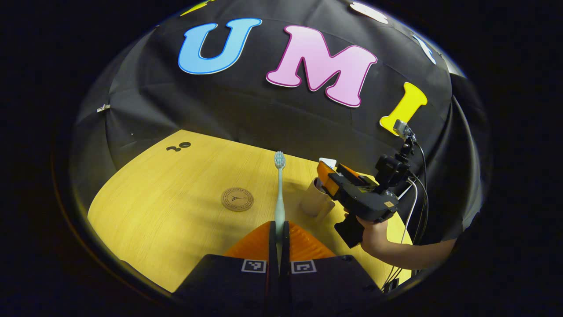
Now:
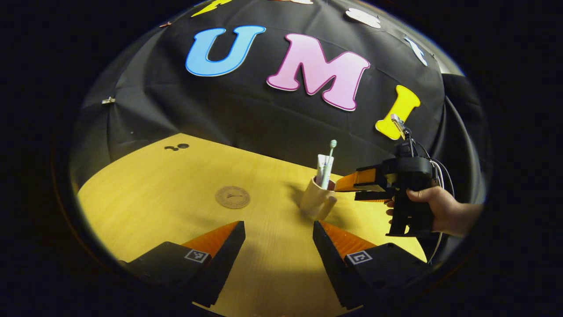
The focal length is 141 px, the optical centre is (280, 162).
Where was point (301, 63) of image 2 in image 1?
[302, 58]
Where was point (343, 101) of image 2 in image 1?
[348, 97]
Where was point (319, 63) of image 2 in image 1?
[322, 58]
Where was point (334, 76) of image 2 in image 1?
[338, 71]
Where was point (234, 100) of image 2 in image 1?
[233, 96]
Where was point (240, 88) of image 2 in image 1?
[238, 84]
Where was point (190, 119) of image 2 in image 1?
[190, 117]
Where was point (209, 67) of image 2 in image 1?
[203, 64]
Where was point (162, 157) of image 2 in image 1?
[166, 160]
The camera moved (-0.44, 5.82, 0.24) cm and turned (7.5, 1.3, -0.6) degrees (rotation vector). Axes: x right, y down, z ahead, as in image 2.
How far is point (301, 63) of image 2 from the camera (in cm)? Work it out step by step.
Same point in image 1: (302, 58)
Lens distortion: too large to triangulate
Depth by eye ≈ 39.3 cm
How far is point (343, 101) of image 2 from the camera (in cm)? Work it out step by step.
Same point in image 1: (348, 97)
Lens distortion: too large to triangulate
Depth by eye ≈ 46.6 cm
